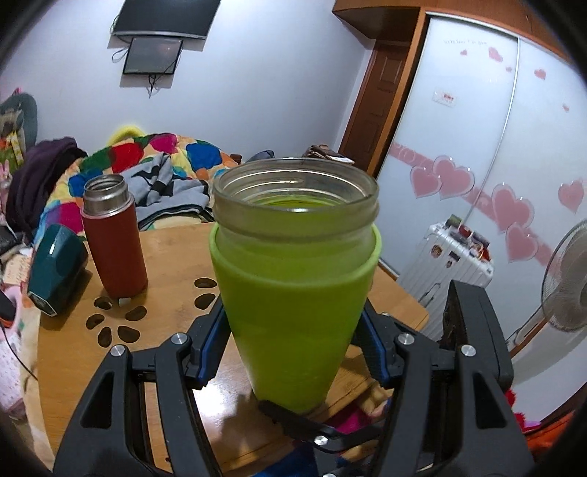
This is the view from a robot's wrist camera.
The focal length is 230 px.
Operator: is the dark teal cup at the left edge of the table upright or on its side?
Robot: on its side
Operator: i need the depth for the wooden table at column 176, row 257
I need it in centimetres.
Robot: 27.9
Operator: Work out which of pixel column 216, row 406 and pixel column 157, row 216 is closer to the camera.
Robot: pixel column 216, row 406
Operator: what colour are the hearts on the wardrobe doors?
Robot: The hearts are pink.
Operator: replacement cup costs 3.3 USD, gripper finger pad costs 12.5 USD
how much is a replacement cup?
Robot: 3.3 USD
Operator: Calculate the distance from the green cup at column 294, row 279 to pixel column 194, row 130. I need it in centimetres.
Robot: 193.6
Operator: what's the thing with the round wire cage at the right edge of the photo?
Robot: a fan
